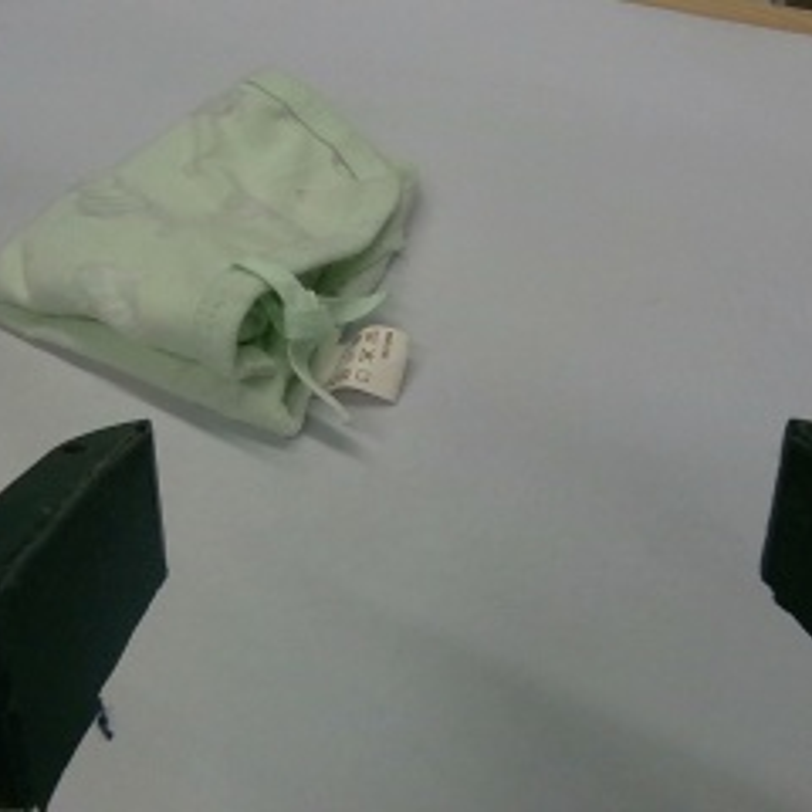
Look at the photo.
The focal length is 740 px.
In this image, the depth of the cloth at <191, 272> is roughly 17.7 centimetres.
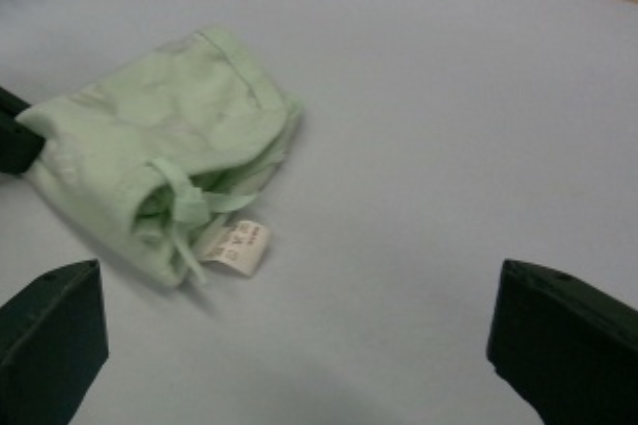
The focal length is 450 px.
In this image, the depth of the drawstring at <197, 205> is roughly 15.2 centimetres.
